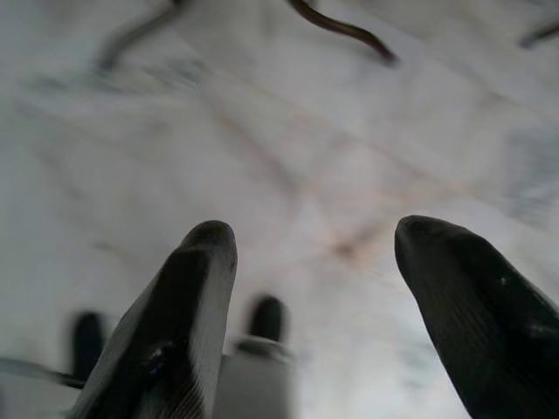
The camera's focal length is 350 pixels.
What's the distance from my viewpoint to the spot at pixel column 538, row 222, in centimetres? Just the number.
77.9
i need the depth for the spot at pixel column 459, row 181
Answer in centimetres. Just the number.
78.1
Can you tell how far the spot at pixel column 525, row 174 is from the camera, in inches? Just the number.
31.2
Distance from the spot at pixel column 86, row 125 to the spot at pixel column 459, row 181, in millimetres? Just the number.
852
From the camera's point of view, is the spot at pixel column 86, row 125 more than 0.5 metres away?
Yes
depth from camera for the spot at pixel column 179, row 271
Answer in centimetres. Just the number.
6.8
